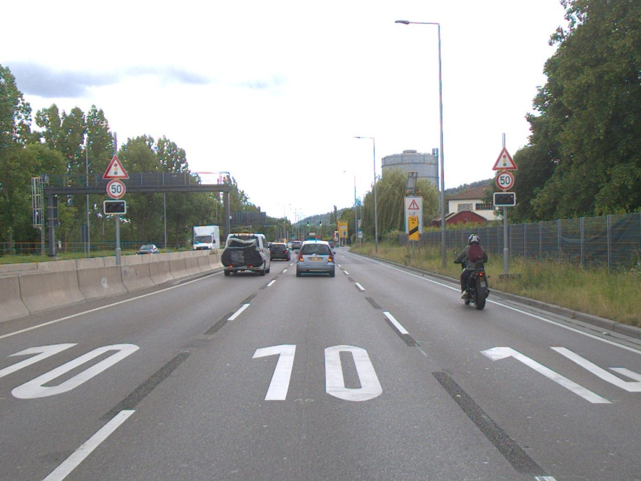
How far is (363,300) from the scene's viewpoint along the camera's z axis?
19.5 m

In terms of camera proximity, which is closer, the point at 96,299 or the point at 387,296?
the point at 96,299

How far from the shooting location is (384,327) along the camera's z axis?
44.9ft

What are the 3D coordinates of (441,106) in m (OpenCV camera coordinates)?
(5.68, -5.97, 35.32)

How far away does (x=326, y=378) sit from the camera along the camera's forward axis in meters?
8.51

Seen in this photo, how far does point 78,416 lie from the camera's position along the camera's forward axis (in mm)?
6729

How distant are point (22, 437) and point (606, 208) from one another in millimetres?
24466

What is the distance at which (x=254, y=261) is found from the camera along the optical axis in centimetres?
3290

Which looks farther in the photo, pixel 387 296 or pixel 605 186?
pixel 605 186

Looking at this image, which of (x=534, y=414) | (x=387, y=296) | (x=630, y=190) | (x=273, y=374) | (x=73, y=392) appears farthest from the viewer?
(x=630, y=190)

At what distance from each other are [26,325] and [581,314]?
1074cm

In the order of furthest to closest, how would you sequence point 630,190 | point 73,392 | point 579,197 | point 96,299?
1. point 579,197
2. point 630,190
3. point 96,299
4. point 73,392

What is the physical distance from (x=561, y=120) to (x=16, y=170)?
55.1 meters

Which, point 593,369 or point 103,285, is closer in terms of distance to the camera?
point 593,369

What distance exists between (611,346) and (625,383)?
315cm

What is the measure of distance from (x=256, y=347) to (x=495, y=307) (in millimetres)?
8503

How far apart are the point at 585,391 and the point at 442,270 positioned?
26362mm

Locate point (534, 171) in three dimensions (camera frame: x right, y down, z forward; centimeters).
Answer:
(1300, -399, 4568)

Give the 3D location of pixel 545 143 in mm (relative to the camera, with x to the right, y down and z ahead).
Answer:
(13282, -5489, 44381)

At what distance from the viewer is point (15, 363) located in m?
9.72

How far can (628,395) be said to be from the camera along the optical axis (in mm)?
7616

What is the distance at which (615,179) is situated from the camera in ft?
94.5

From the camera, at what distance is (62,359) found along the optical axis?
9988 millimetres
